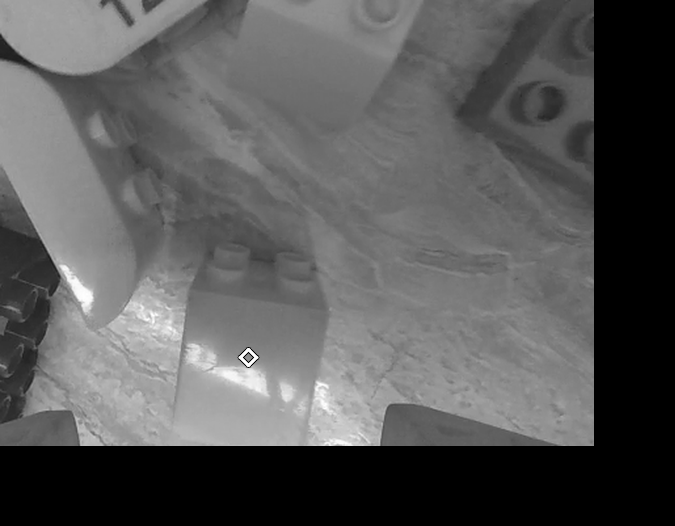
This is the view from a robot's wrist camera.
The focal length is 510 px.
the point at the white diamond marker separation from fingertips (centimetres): 2
